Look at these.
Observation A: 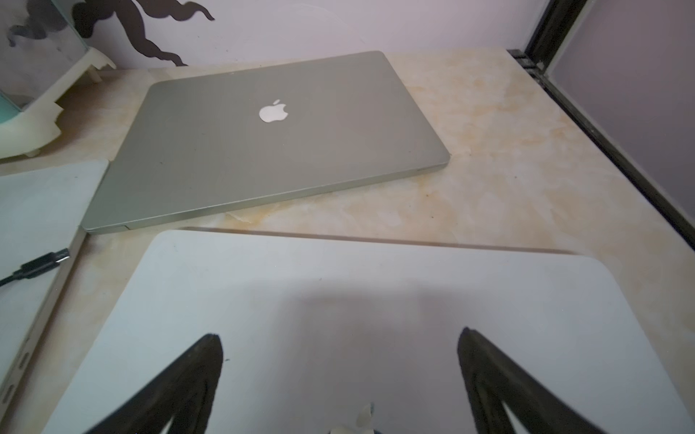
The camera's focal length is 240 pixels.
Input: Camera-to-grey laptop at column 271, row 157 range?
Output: 9.0 inches.
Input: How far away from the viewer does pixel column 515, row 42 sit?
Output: 14.9 inches.
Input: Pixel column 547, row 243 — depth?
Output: 7.1 inches.
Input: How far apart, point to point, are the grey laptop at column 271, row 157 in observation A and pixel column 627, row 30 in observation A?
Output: 16.4 inches.
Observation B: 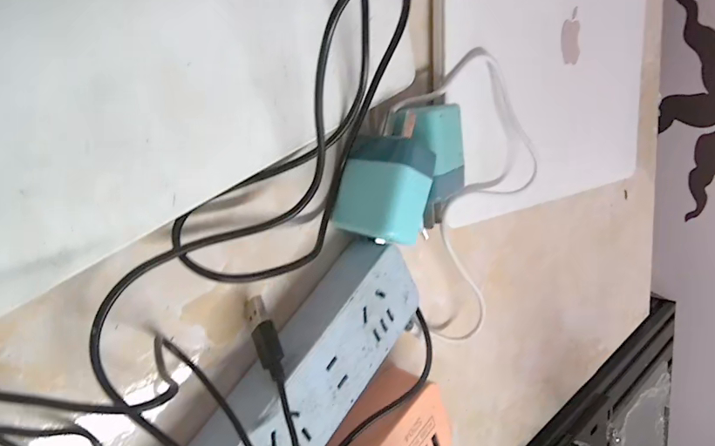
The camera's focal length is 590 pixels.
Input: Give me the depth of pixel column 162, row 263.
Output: 8.7 inches.
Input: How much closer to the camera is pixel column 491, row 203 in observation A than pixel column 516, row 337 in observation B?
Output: 10.0 inches.
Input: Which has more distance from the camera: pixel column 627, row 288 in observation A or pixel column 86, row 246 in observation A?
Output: Pixel column 86, row 246 in observation A.
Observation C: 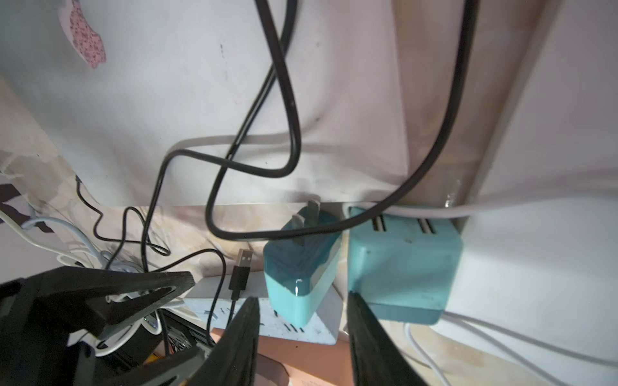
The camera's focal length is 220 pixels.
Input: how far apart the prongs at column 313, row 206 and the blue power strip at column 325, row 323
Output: 3.1 inches.
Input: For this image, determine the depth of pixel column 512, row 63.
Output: 2.6 inches.
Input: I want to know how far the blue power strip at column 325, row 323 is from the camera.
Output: 5.5 inches.
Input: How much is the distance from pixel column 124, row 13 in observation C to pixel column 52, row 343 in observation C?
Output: 7.0 inches.
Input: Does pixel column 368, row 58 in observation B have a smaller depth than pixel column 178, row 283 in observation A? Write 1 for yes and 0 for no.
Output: 0
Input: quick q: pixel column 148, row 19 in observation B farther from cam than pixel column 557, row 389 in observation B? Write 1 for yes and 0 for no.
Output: 0
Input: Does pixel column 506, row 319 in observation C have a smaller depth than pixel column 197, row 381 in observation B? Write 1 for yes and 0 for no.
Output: 1
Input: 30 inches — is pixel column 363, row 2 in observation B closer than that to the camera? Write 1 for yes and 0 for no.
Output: 1
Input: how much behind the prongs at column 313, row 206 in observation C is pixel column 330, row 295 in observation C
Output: 1.7 inches.
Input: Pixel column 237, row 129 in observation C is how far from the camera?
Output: 4.2 inches.
